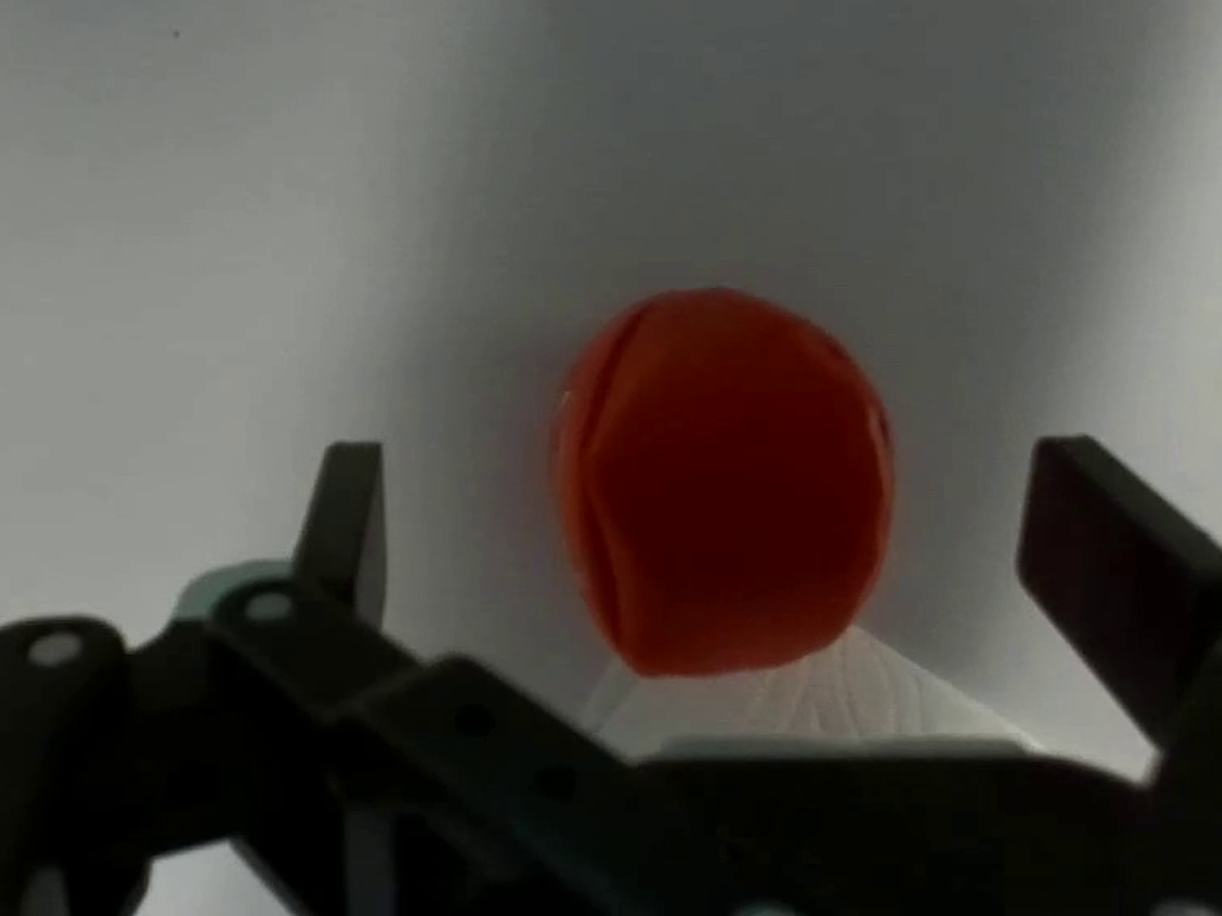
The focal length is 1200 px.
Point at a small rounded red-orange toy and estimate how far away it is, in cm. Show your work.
Position in the image: (723, 463)
Opposite edges: (700, 289), (747, 668)
Span in the image = sqrt((747 - 700)**2 + (668 - 289)**2) = 382 px
True span ~ 5.7 cm
Distance from the camera = focal length * true span / span in the image = 1200 * 5.7 / 382 = 17.9 cm
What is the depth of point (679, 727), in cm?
21.2
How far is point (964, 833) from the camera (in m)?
0.087
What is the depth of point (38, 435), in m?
0.204
